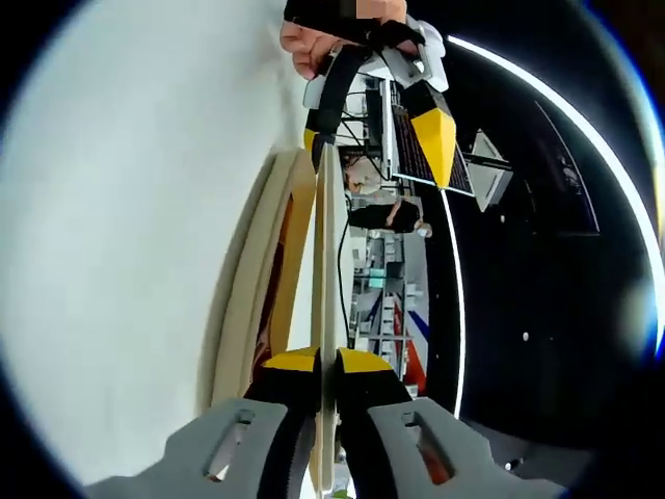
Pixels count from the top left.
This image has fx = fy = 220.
What's the camera depth reading for the raised lid near (324, 270)? I need it in m.
0.11 m or so.
Which one is closer to the lens, pixel (218, 83) or pixel (414, 343), in this image?
Pixel (218, 83) is closest.
Range to pixel (259, 270)? I need it in m.
The camera is 0.11 m from pixel (259, 270).
need distance the raised lid near (324, 270) to pixel (455, 356)
I need it in m.
Approximately 4.99 m.
So how far away from us is pixel (421, 363) in this picture? I need it in m.
Approximately 4.22 m.
How much distance lies between pixel (259, 270) and pixel (218, 83), point to point? I need it in m.
Close to 0.11 m.
Distance, pixel (479, 184) to pixel (414, 343)? I need it in m.
About 3.68 m.
